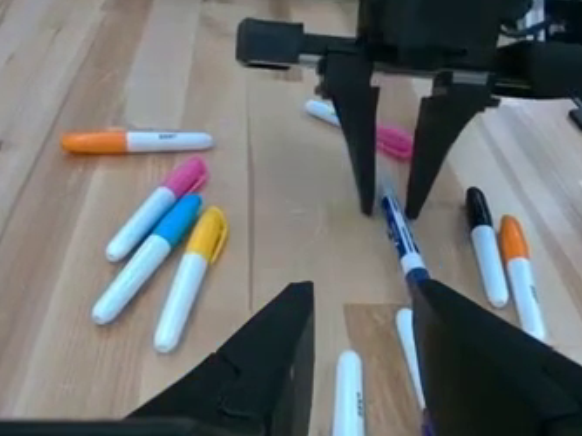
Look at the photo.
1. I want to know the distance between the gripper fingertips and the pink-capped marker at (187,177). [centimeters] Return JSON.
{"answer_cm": 22}
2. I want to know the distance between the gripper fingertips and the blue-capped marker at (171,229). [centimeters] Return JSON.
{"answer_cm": 19}
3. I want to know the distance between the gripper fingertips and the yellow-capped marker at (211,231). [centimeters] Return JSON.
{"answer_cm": 18}
